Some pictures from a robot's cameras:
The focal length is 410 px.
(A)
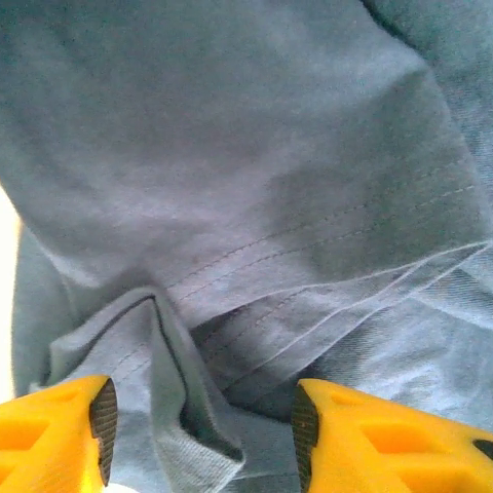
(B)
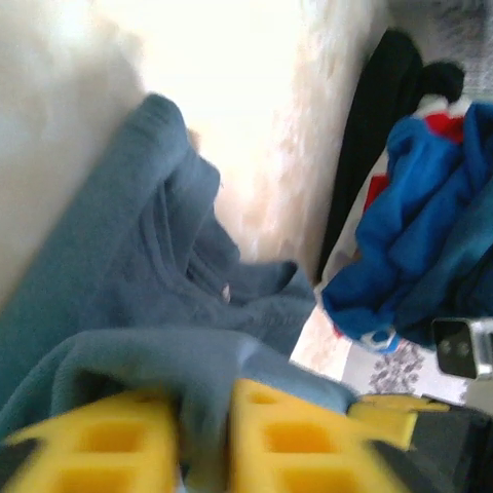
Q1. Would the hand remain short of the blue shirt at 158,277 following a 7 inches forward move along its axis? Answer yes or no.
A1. No

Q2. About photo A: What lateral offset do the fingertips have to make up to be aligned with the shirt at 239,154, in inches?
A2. Right by 0.4 inches

